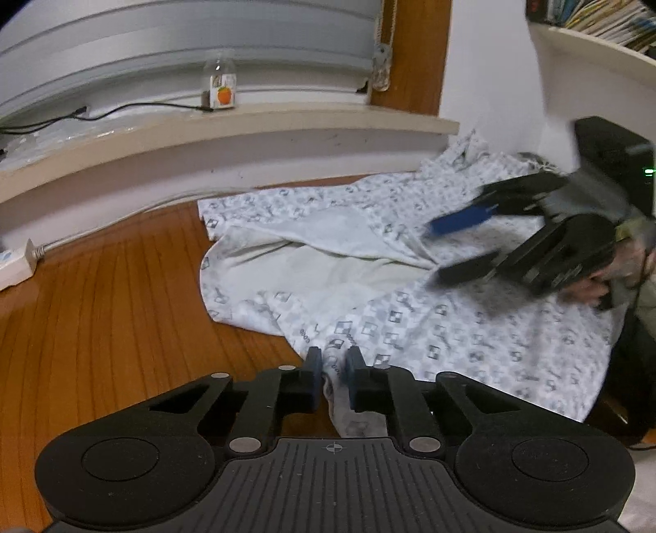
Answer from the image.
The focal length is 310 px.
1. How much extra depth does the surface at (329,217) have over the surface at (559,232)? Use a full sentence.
In this image, the surface at (329,217) is behind the surface at (559,232) by roughly 14 cm.
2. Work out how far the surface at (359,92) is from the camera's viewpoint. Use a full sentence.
Seen from the camera, the surface at (359,92) lies at a depth of 51 cm.
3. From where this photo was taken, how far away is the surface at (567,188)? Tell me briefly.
The depth at the surface at (567,188) is 19 cm.
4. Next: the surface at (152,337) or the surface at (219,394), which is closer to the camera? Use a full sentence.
Comparing the surface at (152,337) and the surface at (219,394), the smaller distance from the camera belongs to the surface at (219,394).
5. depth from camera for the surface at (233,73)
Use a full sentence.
The camera is separated from the surface at (233,73) by 32 cm.
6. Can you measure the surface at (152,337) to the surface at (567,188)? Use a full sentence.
Going straight from the surface at (152,337) to the surface at (567,188) covers 34 cm.
